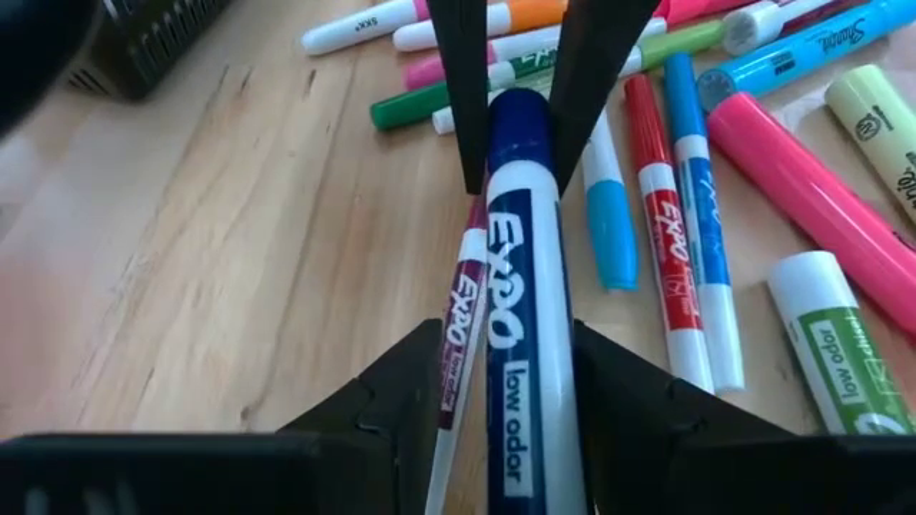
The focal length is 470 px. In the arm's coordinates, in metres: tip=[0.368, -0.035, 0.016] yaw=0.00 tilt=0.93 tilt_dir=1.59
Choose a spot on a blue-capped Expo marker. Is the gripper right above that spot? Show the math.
Blue-capped Expo marker: pixel (518, 302)
Going straight down, the gripper lands at: (503, 342)
Gap right in the image ~ 0.001 m
Gap up in the image ~ -0.003 m
Image right, in the arm's axes = (cos(yaw), sin(yaw)) = (cos(0.00), sin(0.00)) = (1.000, 0.000)
Image up, in the arm's axes = (-sin(yaw), cos(yaw)) = (0.000, 1.000)
Move = gap right * image right + gap up * image up = 0.001 * (1.000, 0.000) + (-0.003) * (0.000, 1.000) = (0.001, -0.003) m
New position = tip + move = (0.368, -0.035) + (0.001, -0.003) = (0.369, -0.038) m
Distance to move = sqrt(0.001**2 + (-0.003)**2) = 0.003 m
Lined up (within 0.02 m)? 0.003 < 0.02, so yes
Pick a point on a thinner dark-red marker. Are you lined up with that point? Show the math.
Thinner dark-red marker: pixel (461, 306)
Going straight down, the gripper lands at: (503, 342)
Gap right in the image ~ -0.011 m
Gap up in the image ~ 0.017 m
Image right, in the arm's axes = (cos(yaw), sin(yaw)) = (cos(0.00), sin(0.00)) = (1.000, 0.000)
Image up, in the arm's axes = (-sin(yaw), cos(yaw)) = (0.000, 1.000)
Move = gap right * image right + gap up * image up = -0.011 * (1.000, 0.000) + 0.017 * (0.000, 1.000) = (-0.011, 0.017) m
New position = tip + move = (0.368, -0.035) + (-0.011, 0.017) = (0.357, -0.018) m
Distance to move = sqrt((-0.011)**2 + 0.017**2) = 0.02025 m
Lined up (within 0.02 m)? 0.02025 >= 0.02, so no
